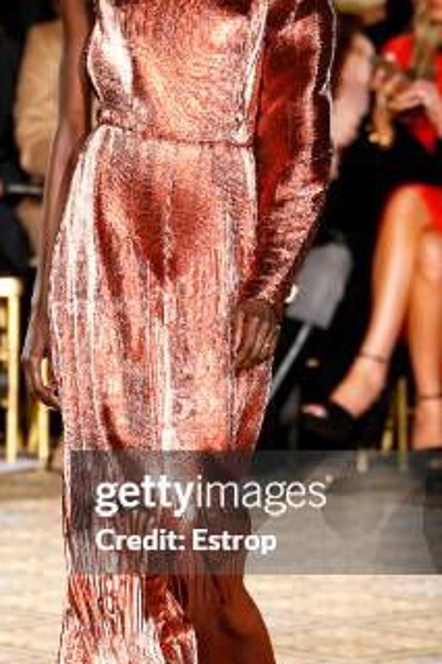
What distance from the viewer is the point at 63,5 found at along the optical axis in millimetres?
6900

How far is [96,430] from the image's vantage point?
261 inches

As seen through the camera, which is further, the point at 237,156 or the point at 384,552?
the point at 384,552

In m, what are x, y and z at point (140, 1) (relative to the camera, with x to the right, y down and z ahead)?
(-0.11, -0.43, 6.64)

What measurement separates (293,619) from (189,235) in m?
3.62

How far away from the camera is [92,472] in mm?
6632

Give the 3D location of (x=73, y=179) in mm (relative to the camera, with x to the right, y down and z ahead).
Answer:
(-195, -202, 6764)

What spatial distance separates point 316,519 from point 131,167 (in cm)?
622

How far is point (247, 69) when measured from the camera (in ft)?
22.0

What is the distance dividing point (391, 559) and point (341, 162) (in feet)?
7.52

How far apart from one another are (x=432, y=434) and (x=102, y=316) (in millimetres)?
6652

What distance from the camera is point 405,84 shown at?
13.6 metres

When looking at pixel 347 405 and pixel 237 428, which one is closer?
pixel 237 428

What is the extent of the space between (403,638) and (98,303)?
3.30 m

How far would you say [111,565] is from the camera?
658cm

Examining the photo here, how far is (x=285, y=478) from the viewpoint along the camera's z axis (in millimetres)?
13149

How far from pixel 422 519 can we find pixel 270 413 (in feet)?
2.33

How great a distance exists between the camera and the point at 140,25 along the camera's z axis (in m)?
6.64

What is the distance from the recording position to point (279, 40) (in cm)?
675

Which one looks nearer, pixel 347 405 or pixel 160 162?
pixel 160 162

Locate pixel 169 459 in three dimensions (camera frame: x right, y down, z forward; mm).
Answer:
(-68, 166, 6643)
